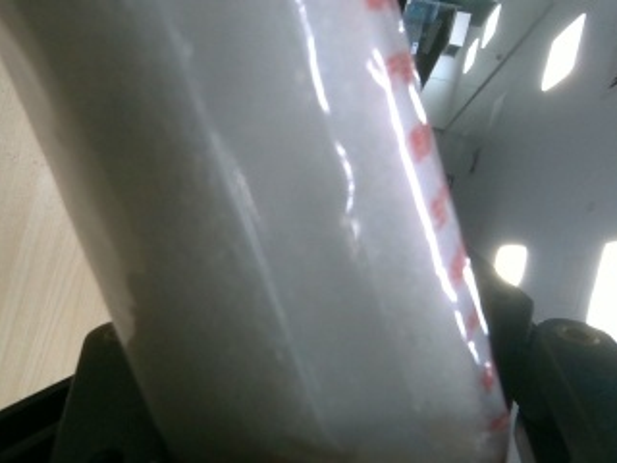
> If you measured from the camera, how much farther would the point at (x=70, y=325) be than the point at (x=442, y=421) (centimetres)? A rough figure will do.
22 centimeters.
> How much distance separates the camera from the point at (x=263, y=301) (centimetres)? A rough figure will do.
6 centimeters from the camera.
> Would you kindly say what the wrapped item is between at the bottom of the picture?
The dark gripper fingers
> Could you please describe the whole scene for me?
A translucent, greyish-white wrapped item with red marks along its edge fills most of the view, with black gripper parts on either side of it. A light wood-look surface is visible on the left. On the right is a grey area with several bright lights, and the image is somewhat blurry.
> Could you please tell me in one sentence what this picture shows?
It shows a close-up of a shiny, whitish plastic-wrapped item with red marks along one edge, with dark gripper parts at the bottom corners.
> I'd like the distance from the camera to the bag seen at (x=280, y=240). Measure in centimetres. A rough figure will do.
About 6 centimeters.
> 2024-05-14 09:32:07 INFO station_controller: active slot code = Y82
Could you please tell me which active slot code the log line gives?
Y82
